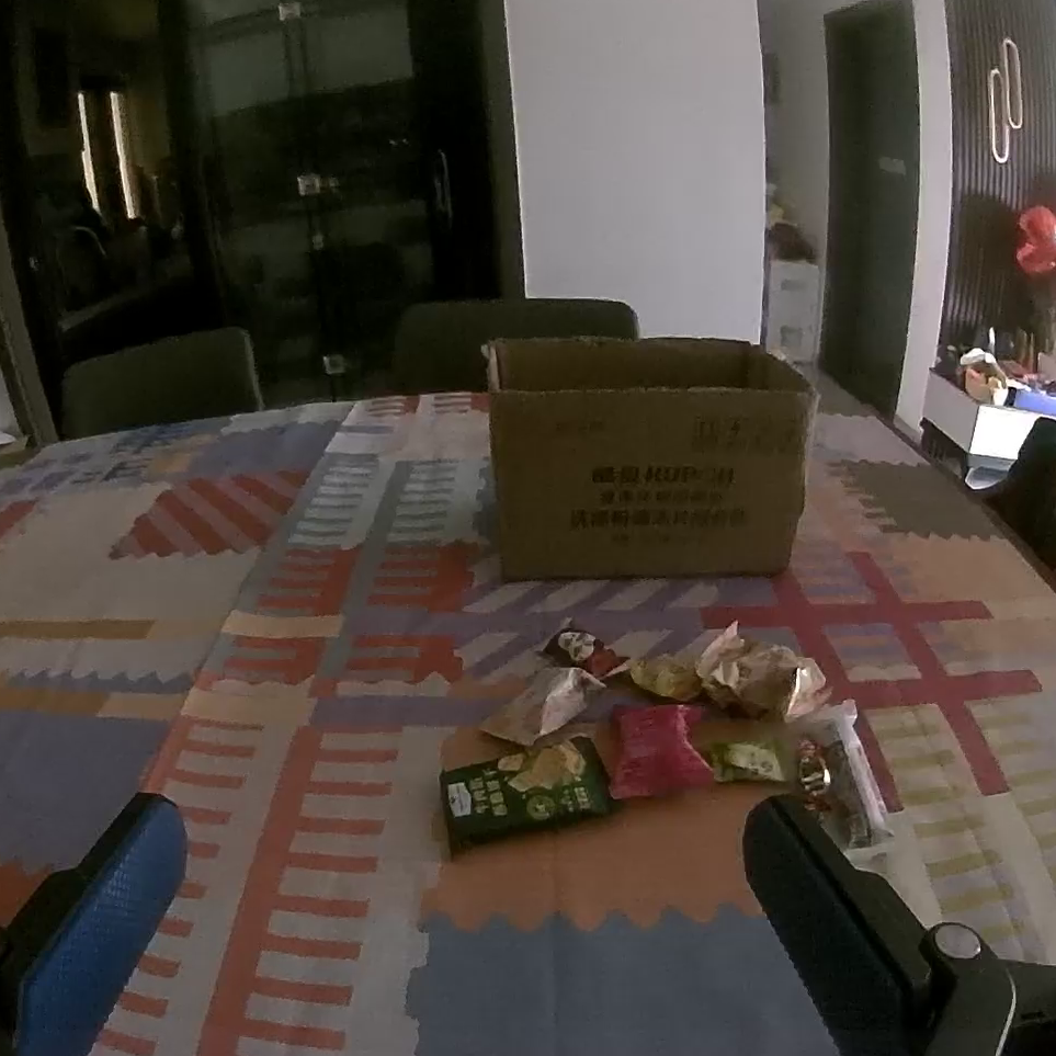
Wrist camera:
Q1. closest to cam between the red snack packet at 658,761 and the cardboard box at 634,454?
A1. red snack packet

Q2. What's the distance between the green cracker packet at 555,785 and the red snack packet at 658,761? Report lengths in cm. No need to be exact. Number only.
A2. 6

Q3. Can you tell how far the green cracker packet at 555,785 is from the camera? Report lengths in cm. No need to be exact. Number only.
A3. 33

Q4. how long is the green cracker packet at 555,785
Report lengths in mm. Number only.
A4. 86

